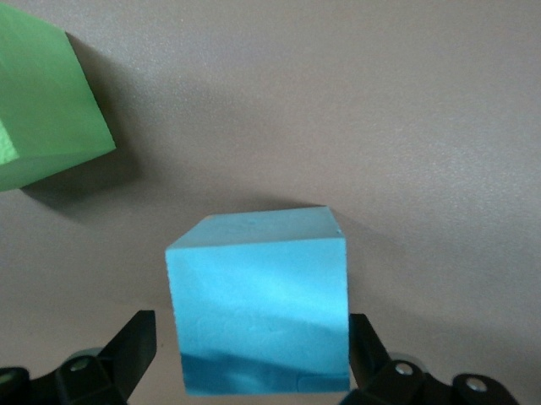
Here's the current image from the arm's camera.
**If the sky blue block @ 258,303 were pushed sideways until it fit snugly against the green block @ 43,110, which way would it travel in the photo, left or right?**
Left

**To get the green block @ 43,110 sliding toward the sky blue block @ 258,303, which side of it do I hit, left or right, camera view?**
Left

